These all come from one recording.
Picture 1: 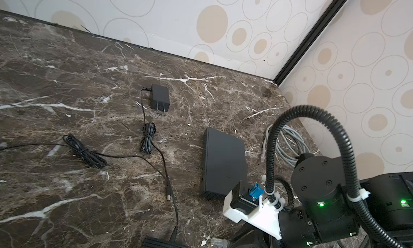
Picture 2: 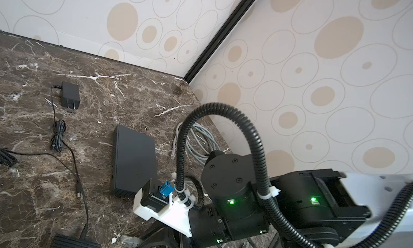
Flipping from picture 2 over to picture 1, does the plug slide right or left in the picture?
Right.
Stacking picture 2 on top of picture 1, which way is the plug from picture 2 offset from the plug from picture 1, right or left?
Left.
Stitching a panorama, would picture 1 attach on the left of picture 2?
Yes.
